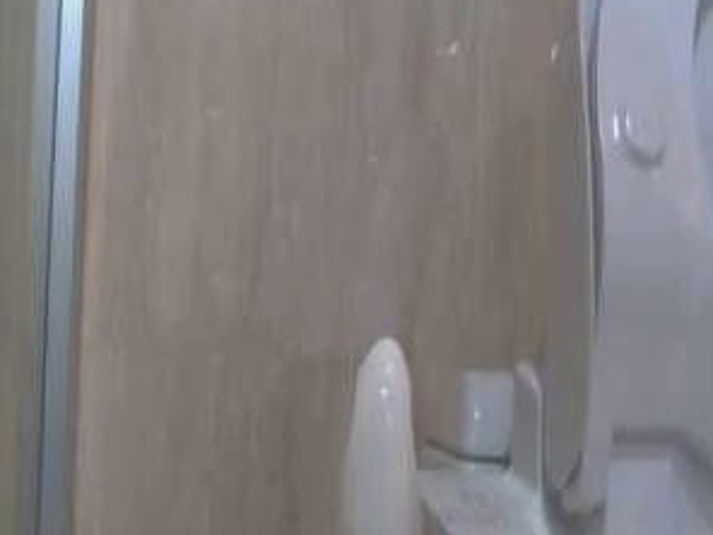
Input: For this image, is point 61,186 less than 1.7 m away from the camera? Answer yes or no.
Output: yes
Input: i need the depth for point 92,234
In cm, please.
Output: Approximately 79.2 cm.
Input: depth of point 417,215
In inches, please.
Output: Around 34.4 in.
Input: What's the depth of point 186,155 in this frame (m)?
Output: Looks like 0.827 m.
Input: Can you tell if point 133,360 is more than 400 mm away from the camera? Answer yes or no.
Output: yes
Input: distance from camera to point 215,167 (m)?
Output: Approximately 0.832 m.
